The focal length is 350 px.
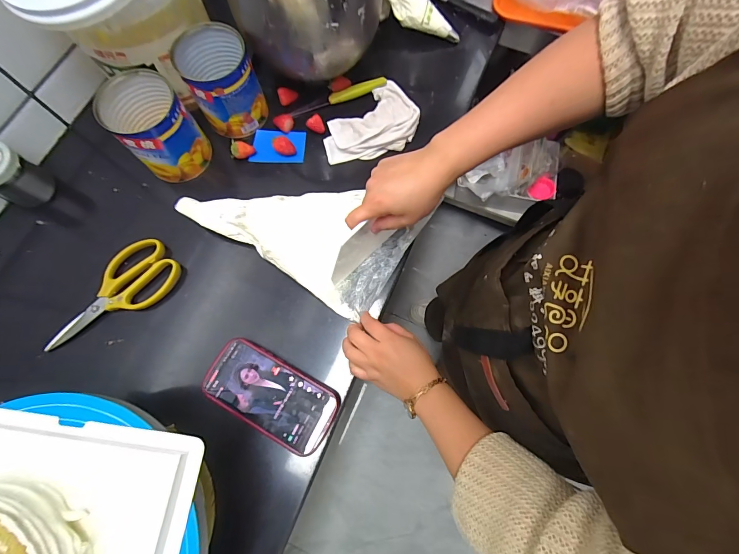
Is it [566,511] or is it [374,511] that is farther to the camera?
[374,511]

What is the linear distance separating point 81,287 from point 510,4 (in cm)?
98.2

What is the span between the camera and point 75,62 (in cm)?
51.9

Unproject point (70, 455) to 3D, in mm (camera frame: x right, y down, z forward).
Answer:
(-257, 154, 297)

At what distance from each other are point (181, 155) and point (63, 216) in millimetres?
262

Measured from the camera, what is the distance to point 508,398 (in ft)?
1.268

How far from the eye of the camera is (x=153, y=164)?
49.6 centimetres

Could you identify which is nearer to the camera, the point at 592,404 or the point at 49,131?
the point at 592,404

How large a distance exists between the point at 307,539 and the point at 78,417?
988mm

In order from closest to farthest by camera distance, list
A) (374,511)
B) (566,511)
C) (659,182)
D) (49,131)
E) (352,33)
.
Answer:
1. (659,182)
2. (566,511)
3. (352,33)
4. (49,131)
5. (374,511)

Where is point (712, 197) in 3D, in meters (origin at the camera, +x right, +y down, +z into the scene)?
(0.169, -0.039, 0.170)

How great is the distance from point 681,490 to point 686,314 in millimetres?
76

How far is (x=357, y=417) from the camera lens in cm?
115.4

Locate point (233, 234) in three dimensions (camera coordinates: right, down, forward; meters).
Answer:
(-0.194, -0.061, 0.495)

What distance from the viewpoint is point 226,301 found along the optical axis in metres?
1.310

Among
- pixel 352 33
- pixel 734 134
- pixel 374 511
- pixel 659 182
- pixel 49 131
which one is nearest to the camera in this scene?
pixel 734 134

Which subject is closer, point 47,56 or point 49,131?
point 47,56

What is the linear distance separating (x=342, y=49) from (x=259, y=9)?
11.4cm

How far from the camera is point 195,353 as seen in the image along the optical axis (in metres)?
1.245

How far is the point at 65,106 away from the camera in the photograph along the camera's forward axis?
55.5 cm

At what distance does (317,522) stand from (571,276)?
1128 mm

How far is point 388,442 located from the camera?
115.9 centimetres

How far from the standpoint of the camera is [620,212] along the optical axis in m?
0.212
